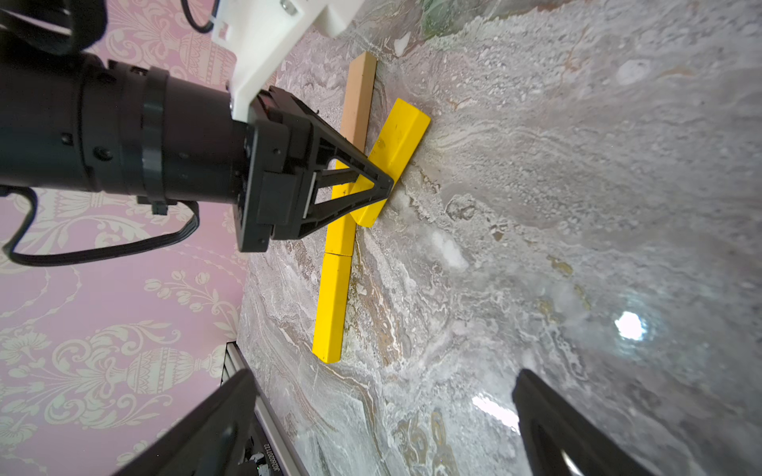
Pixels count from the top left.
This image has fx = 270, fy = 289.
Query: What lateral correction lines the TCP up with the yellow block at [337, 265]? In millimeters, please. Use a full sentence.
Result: To line the gripper up with the yellow block at [337, 265], it needs to move 42 millimeters to the left.
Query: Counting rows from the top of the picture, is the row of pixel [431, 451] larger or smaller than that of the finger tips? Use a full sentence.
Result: The row number is larger for pixel [431, 451].
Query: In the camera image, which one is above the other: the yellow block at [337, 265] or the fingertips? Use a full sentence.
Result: In the camera image, the yellow block at [337, 265] is above the fingertips.
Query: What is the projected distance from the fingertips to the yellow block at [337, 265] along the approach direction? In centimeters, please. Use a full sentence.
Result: The yellow block at [337, 265] lies ahead of the gripper tips, along the gripper axis, by 14.5 centimeters.
